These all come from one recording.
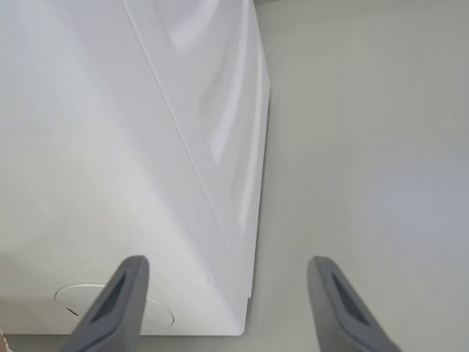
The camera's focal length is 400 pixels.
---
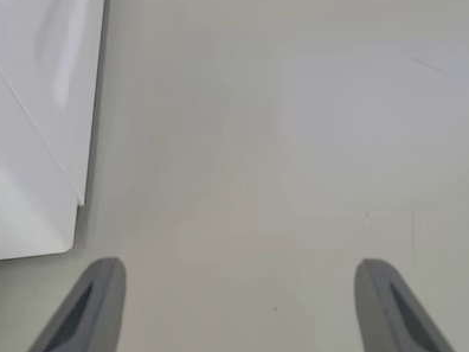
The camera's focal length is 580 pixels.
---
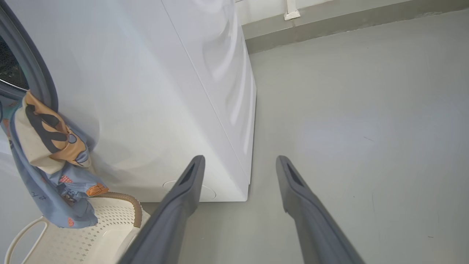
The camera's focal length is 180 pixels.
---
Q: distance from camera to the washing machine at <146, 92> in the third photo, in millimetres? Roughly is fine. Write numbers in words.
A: one hundred seventy-three millimetres
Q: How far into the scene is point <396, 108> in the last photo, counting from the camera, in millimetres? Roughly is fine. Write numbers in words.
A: four hundred twenty-two millimetres
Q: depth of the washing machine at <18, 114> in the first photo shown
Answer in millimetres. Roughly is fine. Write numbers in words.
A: one hundred eighty-two millimetres
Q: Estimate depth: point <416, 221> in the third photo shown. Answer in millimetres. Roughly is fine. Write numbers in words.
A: two hundred seventy-two millimetres
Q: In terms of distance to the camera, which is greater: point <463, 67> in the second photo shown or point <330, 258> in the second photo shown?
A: point <463, 67> in the second photo shown
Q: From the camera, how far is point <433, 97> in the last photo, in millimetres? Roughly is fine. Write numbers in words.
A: four hundred seven millimetres
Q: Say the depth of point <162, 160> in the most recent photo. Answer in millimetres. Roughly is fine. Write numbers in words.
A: two hundred sixty-seven millimetres
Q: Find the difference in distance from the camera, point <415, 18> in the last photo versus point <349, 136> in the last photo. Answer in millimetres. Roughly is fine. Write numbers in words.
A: two hundred twenty-eight millimetres
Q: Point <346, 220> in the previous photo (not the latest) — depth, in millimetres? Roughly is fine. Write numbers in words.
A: three hundred ninety-two millimetres
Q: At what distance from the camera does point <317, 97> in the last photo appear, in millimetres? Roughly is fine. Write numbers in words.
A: five hundred twenty-nine millimetres
